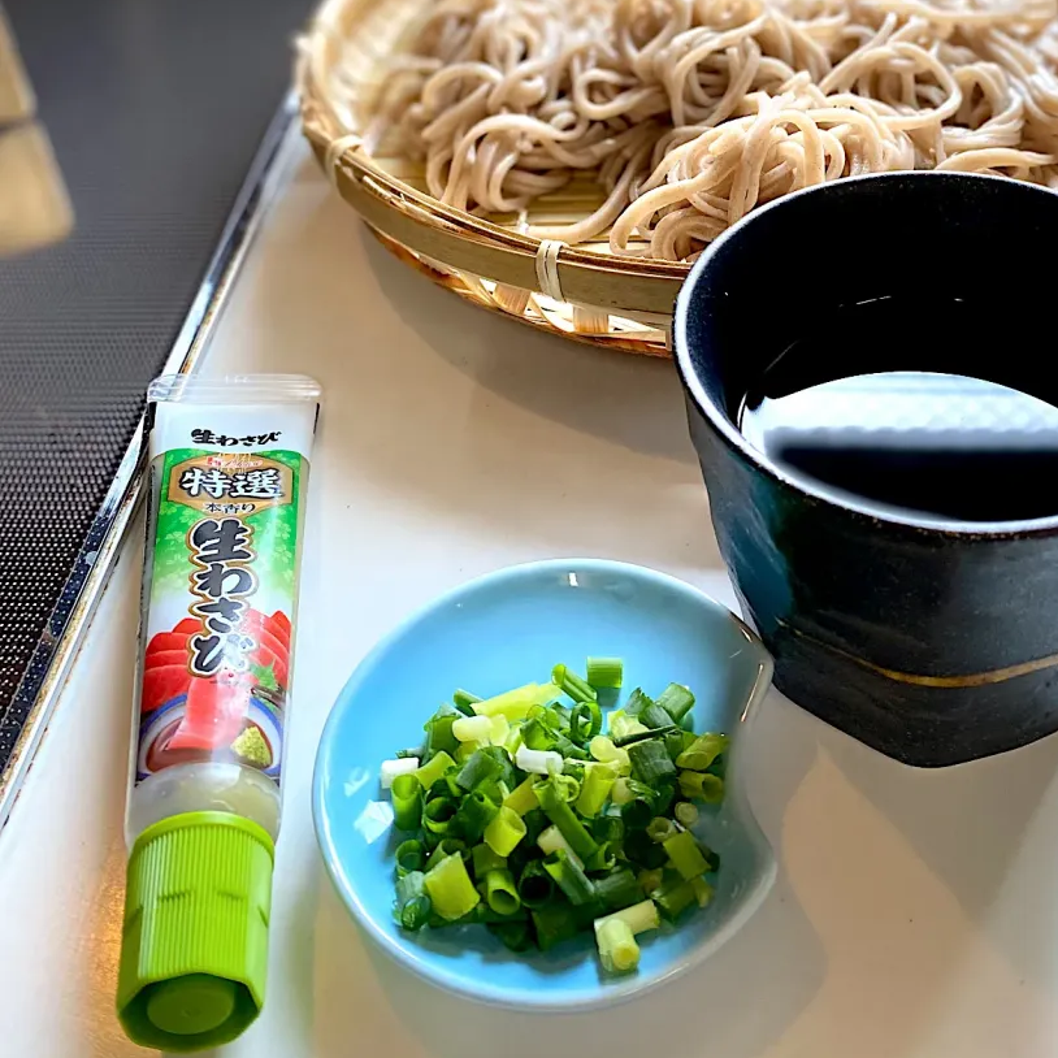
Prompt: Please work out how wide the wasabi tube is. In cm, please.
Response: 2.7 cm

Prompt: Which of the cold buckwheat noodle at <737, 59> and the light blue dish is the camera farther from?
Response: The cold buckwheat noodle

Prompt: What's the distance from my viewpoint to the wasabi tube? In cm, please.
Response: 37.7 cm

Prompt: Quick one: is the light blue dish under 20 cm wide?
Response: Yes

